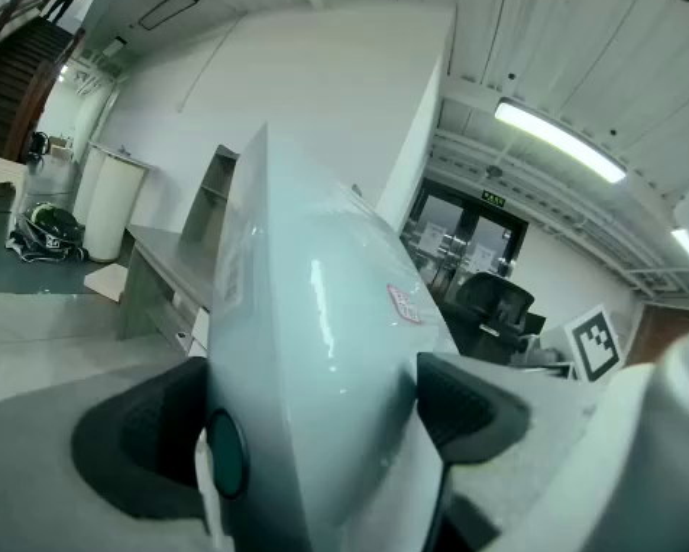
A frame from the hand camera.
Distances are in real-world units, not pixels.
**Distance between the point at [188, 218] and the point at [251, 293] please
Reply in plain English.**
It comes to 1367 mm.

**What depth would a depth sensor at the camera report for the point at [407, 162]? Reply in plain English.**
Its depth is about 1179 mm.

**So which is further, the point at [282, 342] or the point at [294, 77]? Reply in plain English.**
The point at [294, 77] lies farther out.

**Which is the more faraway one, the point at [452, 251] or the point at [497, 113]? Reply in plain English.**
the point at [452, 251]

**The point at [251, 293] closer than 170 mm to the lens? Write 1 for yes and 0 for no.**
1

**If I drew a straight line from the point at [294, 77] to the point at [452, 251], how long would it be? Reply in plain English.**
That's roughly 3194 mm.

